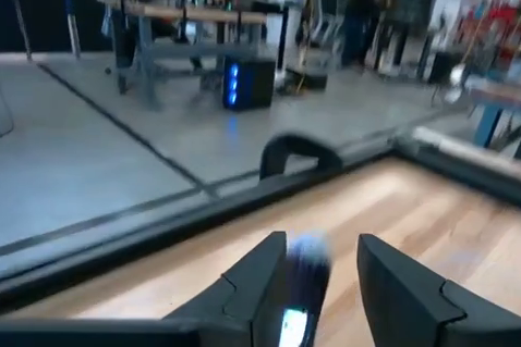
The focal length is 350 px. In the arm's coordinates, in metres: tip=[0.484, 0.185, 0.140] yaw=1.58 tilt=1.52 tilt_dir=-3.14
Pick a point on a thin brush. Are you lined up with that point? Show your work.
Thin brush: pixel (302, 274)
Spot straight below the gripper: (321, 285)
Gap right in the picture: about -0.006 m
Gap up in the picture: about 0.001 m
Picture right, in the arm's axes = (cos(yaw), sin(yaw)) = (cos(1.58), sin(1.58)) = (-0.009, 1.000)
Picture up, in the arm's axes = (-sin(yaw), cos(yaw)) = (-1.000, -0.009)
Move = gap right * picture right + gap up * picture up = -0.006 * (-0.009, 1.000) + 0.001 * (-1.000, -0.009) = (-0.001, -0.006) m
Goal = tip + move = (0.484, 0.185) + (-0.001, -0.006) = (0.483, 0.179) m
Length of the move = sqrt((-0.001)^2 + (-0.006)^2) = 0.006 m
Lined up (within 0.02 m)? 0.006 < 0.02, so yes
